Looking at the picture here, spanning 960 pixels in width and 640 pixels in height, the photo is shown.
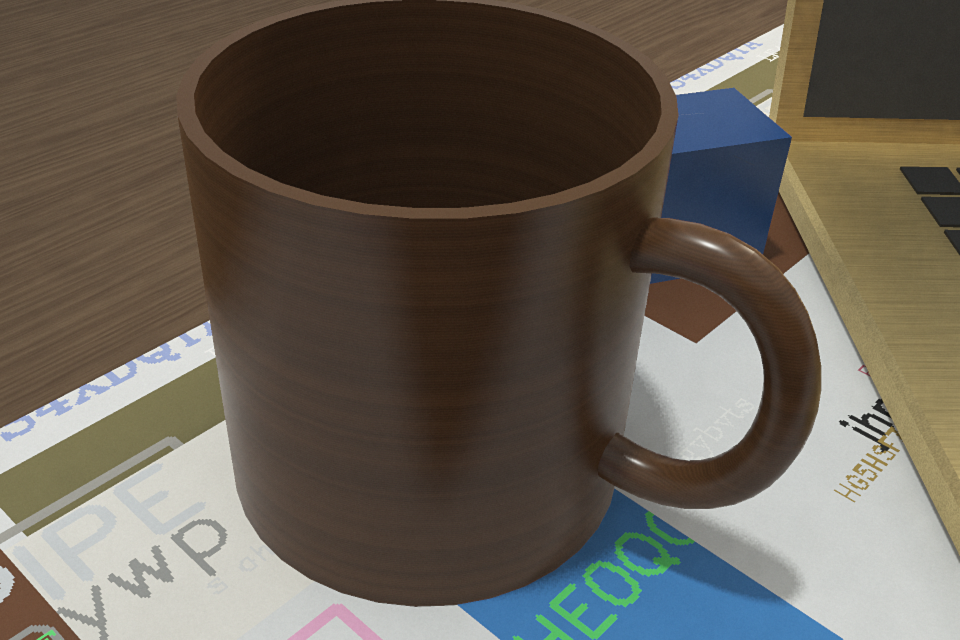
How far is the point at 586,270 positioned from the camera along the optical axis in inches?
6.75

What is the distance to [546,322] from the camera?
6.81 inches

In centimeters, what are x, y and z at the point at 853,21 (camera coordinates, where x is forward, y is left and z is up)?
(33.5, -12.1, 9.7)

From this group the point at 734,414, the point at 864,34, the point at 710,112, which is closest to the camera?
the point at 734,414

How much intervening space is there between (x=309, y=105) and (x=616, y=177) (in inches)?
3.49

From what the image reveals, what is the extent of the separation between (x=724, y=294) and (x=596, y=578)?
0.250ft

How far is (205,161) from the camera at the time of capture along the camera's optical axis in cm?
16.8

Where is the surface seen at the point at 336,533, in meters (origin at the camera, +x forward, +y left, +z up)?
(0.203, 0.028, -0.042)

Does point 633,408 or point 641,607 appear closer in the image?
point 641,607

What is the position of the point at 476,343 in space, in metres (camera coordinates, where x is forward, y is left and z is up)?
(0.171, 0.001, -0.004)

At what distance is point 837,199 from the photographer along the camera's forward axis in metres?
0.324

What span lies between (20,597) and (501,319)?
0.120 metres

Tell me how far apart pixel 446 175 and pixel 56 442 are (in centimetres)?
11.2

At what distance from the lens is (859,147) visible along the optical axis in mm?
351

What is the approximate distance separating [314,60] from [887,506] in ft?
0.538

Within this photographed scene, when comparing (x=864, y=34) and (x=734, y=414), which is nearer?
(x=734, y=414)

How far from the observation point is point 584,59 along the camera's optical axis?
21.7 centimetres

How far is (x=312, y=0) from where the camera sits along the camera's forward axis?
2.490m

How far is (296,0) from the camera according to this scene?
2.486 meters

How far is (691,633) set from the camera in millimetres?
210

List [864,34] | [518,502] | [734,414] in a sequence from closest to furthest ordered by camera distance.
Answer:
[518,502] < [734,414] < [864,34]

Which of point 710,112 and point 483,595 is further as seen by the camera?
point 710,112

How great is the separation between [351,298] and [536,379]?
0.037 metres
